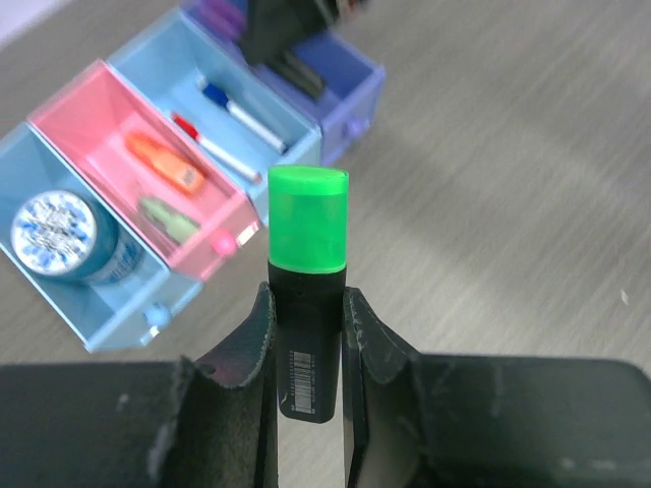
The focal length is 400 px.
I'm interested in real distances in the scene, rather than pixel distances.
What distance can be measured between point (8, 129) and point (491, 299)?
1.566 ft

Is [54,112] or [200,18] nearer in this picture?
[54,112]

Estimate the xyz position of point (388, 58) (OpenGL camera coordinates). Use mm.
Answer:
(63, 194, -409)

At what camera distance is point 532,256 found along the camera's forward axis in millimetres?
361

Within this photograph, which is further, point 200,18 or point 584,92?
point 584,92

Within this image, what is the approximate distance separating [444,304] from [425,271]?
3.2 cm

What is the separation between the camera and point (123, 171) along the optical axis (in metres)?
0.366

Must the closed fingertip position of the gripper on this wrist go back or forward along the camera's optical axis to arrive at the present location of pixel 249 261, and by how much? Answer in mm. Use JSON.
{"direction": "forward", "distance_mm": 204}

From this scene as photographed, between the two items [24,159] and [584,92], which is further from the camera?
[584,92]

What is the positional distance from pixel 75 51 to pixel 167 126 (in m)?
0.194

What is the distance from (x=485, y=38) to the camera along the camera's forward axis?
0.419m

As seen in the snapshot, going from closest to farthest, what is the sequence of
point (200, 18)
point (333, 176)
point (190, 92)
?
point (333, 176) → point (200, 18) → point (190, 92)

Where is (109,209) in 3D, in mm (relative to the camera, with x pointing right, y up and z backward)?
(-155, 26, -284)

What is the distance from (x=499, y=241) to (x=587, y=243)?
0.271 feet

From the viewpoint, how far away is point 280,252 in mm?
128

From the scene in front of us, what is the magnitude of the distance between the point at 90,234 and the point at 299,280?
218 mm

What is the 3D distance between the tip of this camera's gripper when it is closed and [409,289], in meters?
0.216

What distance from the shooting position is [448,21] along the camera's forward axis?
1.387 feet

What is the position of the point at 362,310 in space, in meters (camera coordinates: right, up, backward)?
(0.011, -0.019, -0.118)

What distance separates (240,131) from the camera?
1.247 ft

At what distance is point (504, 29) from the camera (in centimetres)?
42.2

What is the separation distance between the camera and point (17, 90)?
0.388 meters

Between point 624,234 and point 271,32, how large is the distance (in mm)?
357

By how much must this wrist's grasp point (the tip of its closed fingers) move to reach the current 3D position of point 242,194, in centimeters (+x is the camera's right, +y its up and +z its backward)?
(-5.7, 5.5, -13.8)

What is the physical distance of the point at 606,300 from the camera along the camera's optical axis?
1.157ft

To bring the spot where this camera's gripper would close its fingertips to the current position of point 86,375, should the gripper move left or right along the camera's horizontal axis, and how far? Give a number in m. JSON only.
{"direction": "left", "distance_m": 0.017}

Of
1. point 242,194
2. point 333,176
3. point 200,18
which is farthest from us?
point 200,18
